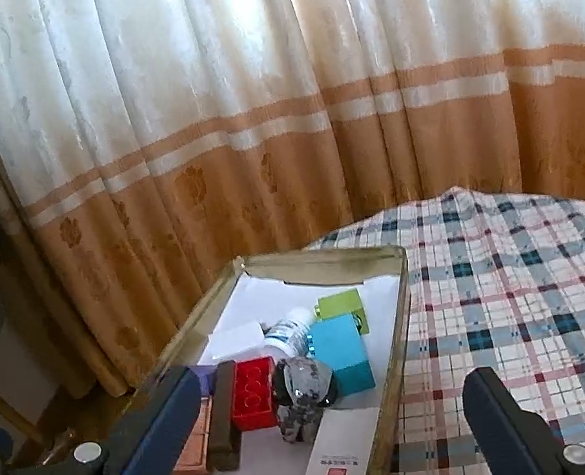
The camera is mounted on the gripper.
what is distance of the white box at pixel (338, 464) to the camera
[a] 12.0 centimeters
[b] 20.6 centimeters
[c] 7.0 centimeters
b
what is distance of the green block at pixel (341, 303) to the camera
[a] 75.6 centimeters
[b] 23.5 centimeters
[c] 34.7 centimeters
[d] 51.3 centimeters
c
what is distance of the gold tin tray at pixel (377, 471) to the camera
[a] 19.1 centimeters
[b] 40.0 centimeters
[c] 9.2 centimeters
a
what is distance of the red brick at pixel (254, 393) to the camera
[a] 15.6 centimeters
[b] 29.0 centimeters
b
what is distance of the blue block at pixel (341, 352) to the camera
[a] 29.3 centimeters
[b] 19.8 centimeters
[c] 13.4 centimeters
a
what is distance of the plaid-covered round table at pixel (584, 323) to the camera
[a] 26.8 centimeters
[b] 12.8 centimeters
a
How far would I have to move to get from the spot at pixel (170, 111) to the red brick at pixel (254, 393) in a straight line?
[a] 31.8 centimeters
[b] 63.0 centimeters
b
